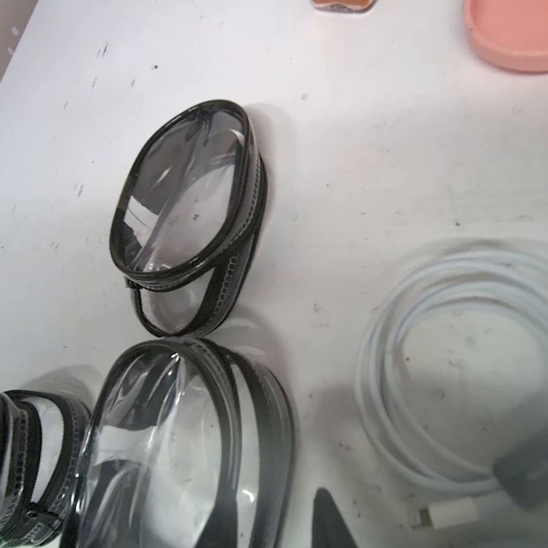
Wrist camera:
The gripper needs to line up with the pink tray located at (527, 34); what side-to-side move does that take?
It's 102 mm to the right.

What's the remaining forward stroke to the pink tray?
111 mm in the pointing direction.

